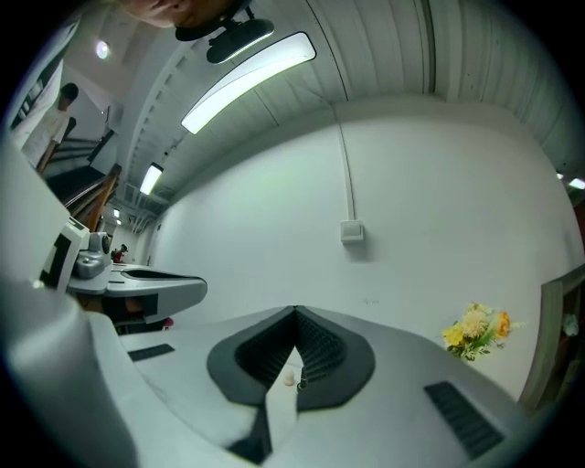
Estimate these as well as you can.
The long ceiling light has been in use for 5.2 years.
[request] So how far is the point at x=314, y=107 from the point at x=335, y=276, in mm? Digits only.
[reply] 1395
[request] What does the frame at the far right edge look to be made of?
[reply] It looks like wood.
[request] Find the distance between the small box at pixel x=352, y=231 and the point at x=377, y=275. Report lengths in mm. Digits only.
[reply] 197
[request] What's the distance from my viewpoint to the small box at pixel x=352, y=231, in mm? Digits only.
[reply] 532
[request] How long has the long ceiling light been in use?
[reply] 5.2 years.
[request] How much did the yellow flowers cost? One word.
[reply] Unknown.
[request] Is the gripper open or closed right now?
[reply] I can't tell for sure from this view.
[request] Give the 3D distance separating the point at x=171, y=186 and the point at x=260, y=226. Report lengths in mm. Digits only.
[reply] 2589
